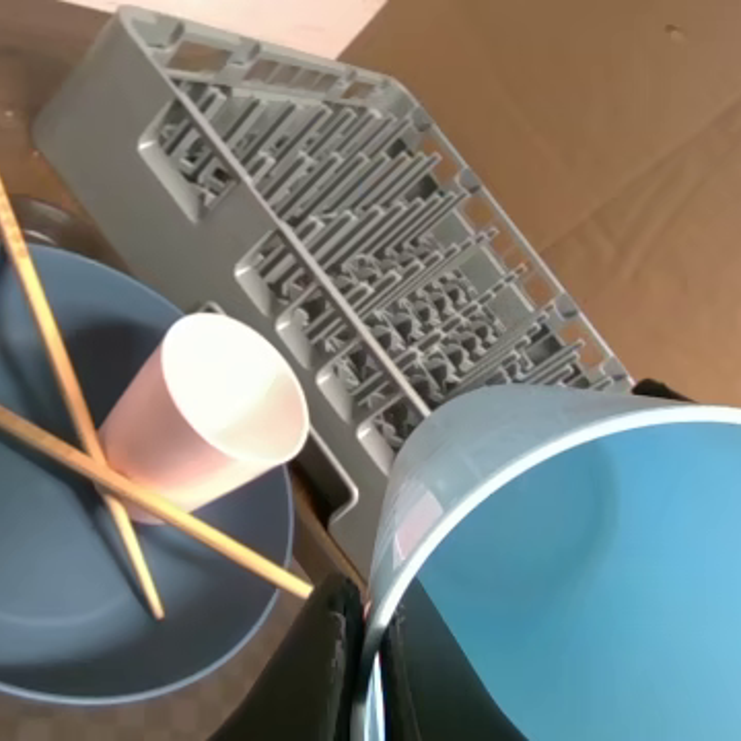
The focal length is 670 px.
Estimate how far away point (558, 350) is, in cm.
79.7
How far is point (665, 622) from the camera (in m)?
0.13
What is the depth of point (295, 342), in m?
0.39
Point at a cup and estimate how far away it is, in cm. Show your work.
Pixel: (219, 404)
Endpoints: (159, 493), (267, 343)
Size in pixels = sqrt((267 - 159)^2 + (493 - 343)^2) = 185 px
Real size ≈ 8.5 cm
Depth = focal length * real size / size in pixels = 670 * 8.5 / 185 = 30.8 cm
